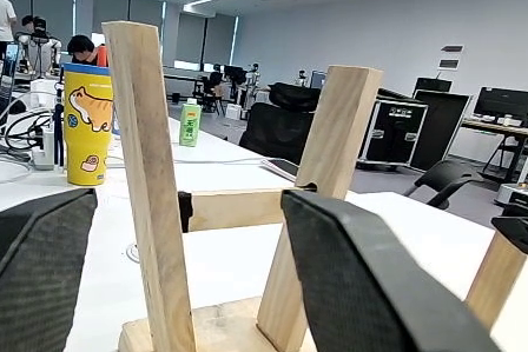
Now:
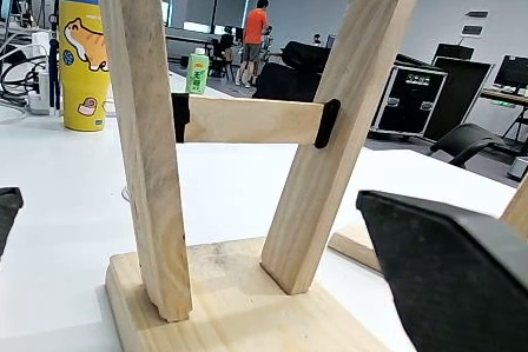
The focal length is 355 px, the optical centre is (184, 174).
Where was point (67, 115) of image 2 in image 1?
[71, 172]
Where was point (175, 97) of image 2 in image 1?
[180, 198]
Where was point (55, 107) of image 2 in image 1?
[59, 164]
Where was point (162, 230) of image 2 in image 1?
[172, 309]
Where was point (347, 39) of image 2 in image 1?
[319, 133]
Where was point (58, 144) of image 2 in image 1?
hidden
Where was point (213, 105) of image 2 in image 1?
[212, 200]
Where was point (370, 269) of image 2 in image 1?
hidden
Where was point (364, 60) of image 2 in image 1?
[334, 153]
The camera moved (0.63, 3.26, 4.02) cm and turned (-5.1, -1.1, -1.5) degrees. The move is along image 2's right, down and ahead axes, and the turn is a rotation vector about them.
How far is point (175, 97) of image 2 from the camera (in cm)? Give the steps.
Match in image 1: (180, 198)
Lens distortion: small
With the camera's turn undone = (180, 198) rotated by (5.1, 1.1, 1.5) degrees = (187, 166)
Parallax in y = 166 − 97 = 69 px
Pixels from centre = 166 − 174 = -8 px
Depth = (focal length × move down − pixels from centre × move ahead) / parallax = (355 × 3.26 − (-8) × 4.02) / 69 = (1157.3 − (-32.16)) / 69 = 1189.46 / 69 = 17.2 cm
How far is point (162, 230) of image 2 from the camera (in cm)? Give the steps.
Match in image 1: (172, 309)
Lens distortion: small
With the camera's turn undone = (172, 309) rotated by (5.1, 1.1, 1.5) degrees = (176, 274)
Parallax in y = 274 − 230 = 44 px
Pixels from centre = 274 − 174 = 100 px
Depth = (focal length × move down − pixels from centre × move ahead) / parallax = (355 × 3.26 − 100 × 4.02) / 44 = (1157.3 − 402) / 44 = 755.3 / 44 = 17.2 cm
